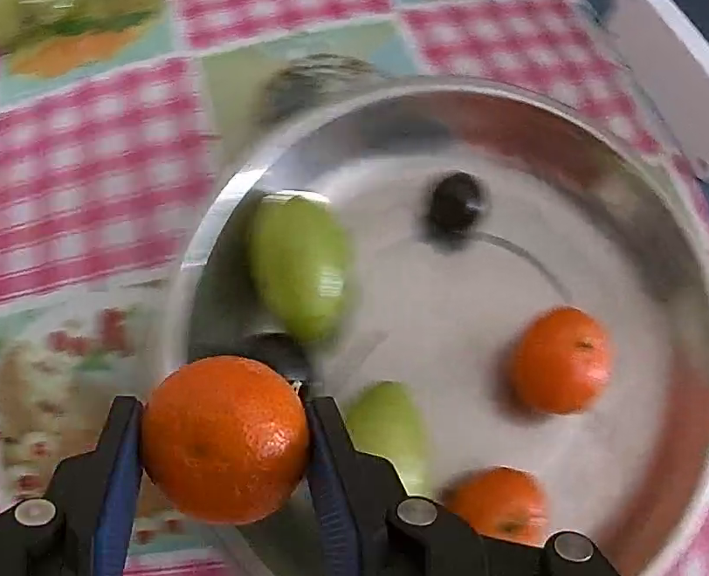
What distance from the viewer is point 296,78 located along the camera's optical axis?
0.260 metres

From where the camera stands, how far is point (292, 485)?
4.12 inches

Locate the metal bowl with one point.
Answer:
(684, 235)

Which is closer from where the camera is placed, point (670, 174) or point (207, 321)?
point (207, 321)

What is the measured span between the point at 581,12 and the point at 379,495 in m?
0.331

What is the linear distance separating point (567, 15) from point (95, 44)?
294 millimetres

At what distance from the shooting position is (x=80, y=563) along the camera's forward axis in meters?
0.063

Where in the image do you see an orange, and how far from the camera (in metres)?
[226,440], 0.097 metres

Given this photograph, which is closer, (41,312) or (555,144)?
(41,312)

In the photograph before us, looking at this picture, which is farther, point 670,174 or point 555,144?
point 670,174

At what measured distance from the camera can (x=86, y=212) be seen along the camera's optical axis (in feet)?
0.745

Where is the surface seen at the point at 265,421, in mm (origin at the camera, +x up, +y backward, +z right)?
(-26, -100, -17)

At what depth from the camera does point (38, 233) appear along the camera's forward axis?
0.222m

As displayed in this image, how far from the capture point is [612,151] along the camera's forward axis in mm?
219

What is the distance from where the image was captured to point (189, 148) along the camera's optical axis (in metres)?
0.242

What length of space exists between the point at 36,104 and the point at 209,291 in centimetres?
16.9

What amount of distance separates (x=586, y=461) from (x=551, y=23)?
246 millimetres

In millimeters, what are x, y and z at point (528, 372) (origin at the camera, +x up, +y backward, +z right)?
(-31, -191, 66)

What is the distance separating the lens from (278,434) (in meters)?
0.100
